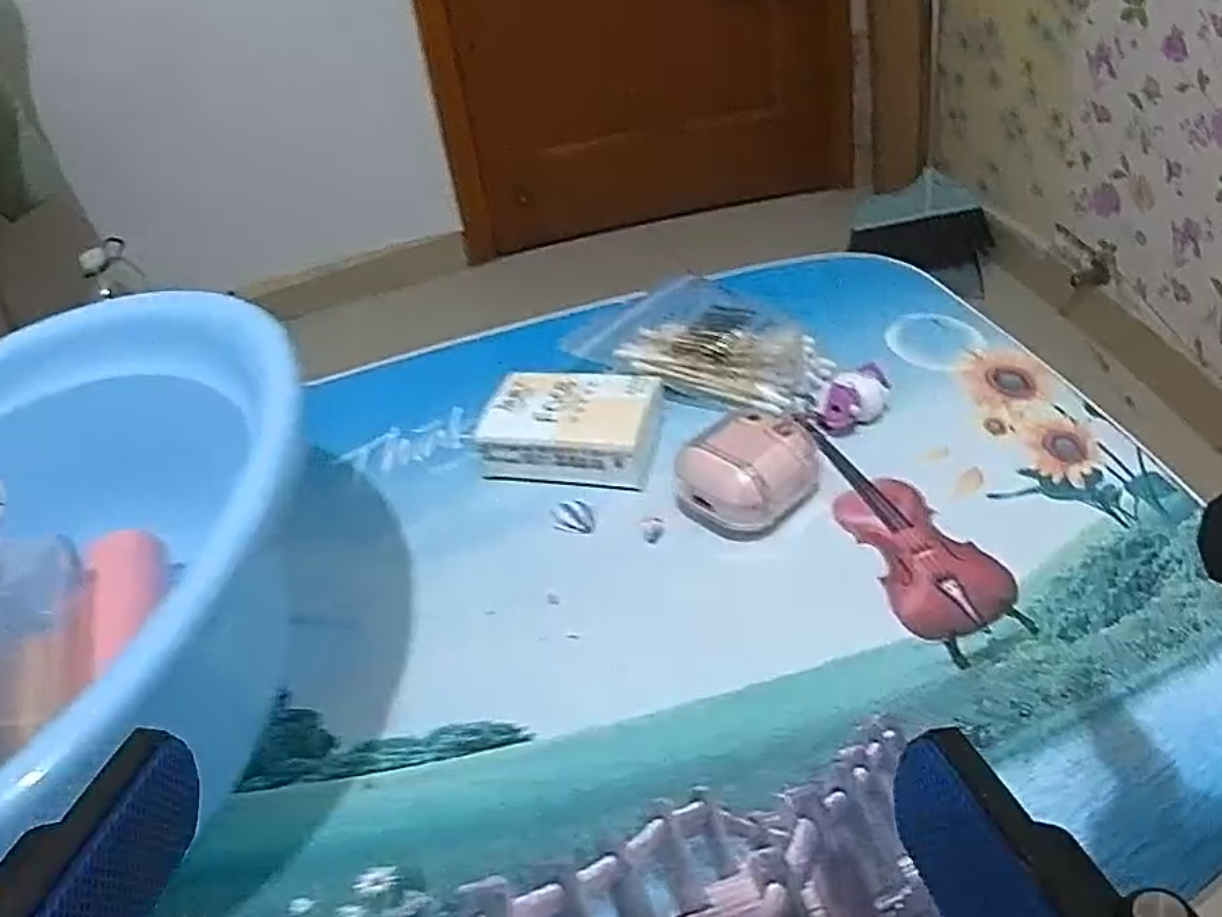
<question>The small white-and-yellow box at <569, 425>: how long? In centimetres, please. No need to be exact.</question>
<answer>~7 centimetres</answer>
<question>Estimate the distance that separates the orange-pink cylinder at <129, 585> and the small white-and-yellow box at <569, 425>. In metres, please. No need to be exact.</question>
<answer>~0.17 metres</answer>
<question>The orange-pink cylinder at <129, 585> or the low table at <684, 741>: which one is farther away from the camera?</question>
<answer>The orange-pink cylinder</answer>
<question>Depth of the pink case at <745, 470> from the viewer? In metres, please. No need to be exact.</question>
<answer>~0.27 metres</answer>
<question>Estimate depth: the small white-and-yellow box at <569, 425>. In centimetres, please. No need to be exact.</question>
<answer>~31 centimetres</answer>
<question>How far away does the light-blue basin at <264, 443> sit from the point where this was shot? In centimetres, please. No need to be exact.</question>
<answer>~19 centimetres</answer>
